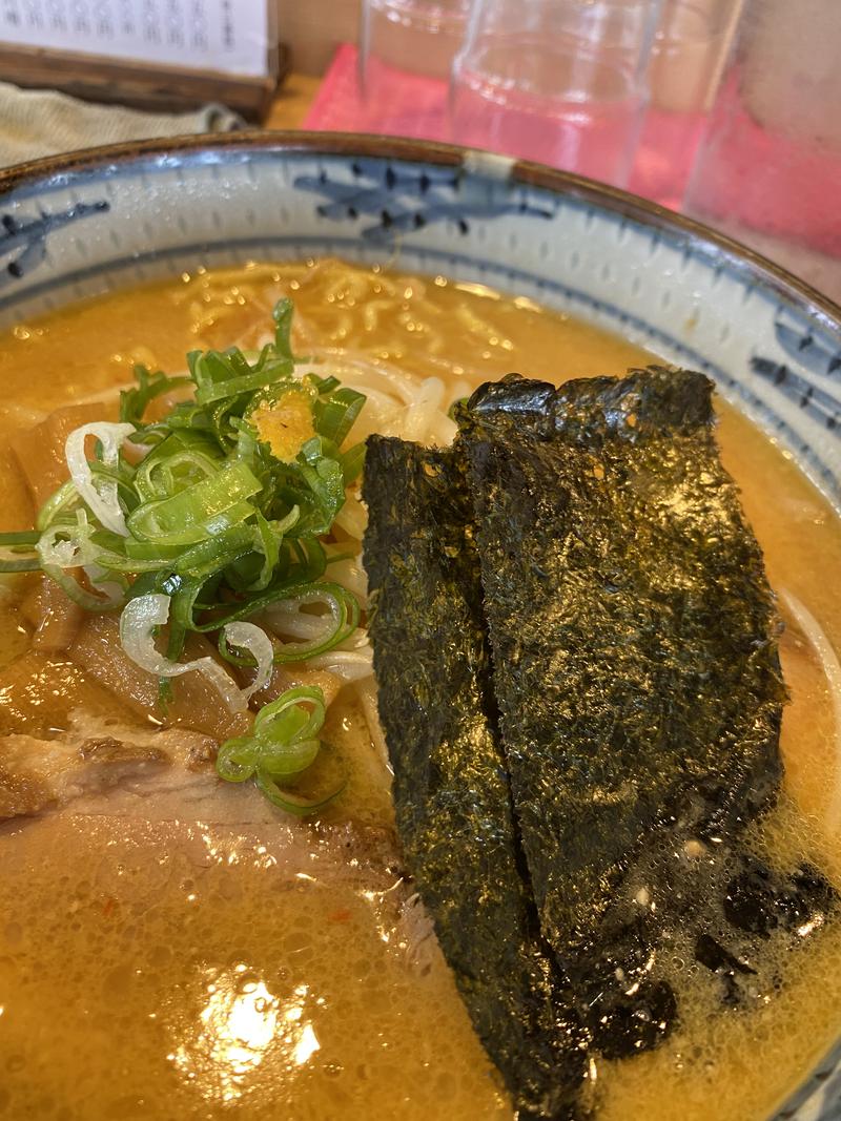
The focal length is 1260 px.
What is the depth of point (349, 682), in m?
0.19
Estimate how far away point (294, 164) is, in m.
0.24
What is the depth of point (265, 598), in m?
0.18
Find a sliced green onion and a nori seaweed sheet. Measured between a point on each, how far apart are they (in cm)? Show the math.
Sliced green onion: at (280, 749), depth ≈ 17.5 cm
Nori seaweed sheet: at (620, 659), depth ≈ 16.8 cm
Gap in the image plane ≈ 4.8 cm
Depth gap = 17.5 − 16.8 = 0.7 cm
Straight-line distance = √(gap in the image plane² + depth gap²) = √(4.8² + 0.7²) = 4.9 cm
